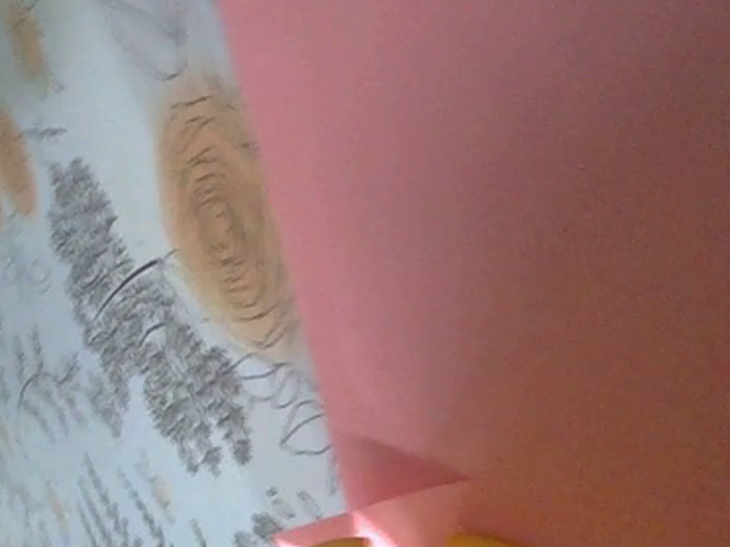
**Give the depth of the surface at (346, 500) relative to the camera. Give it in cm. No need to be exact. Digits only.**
11

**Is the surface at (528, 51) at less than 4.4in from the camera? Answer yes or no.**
yes

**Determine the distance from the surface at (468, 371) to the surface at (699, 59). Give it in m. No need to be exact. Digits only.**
0.04

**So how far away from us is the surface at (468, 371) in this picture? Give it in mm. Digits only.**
82

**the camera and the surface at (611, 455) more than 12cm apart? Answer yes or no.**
no

